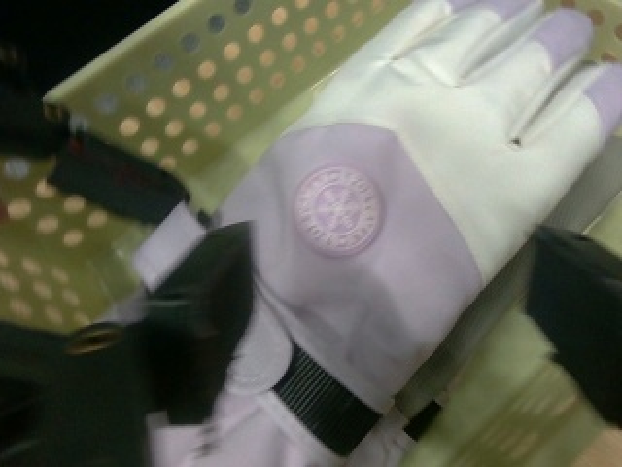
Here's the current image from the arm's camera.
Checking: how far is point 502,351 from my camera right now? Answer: 0.170 m
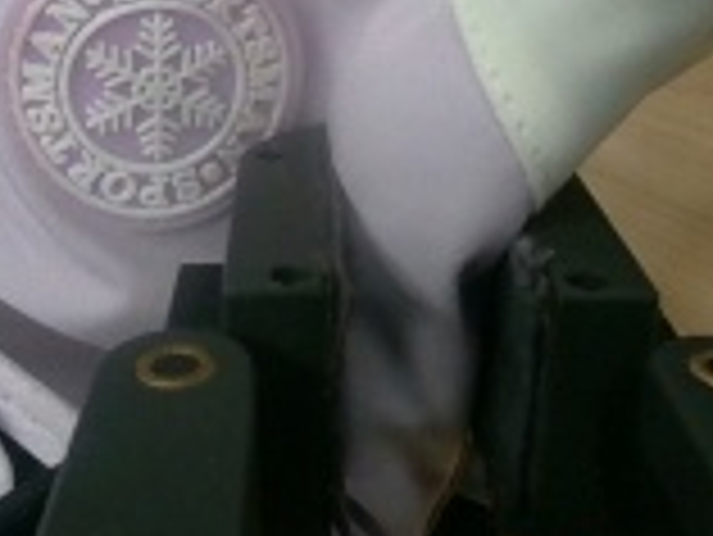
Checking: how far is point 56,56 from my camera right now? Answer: 0.086 m
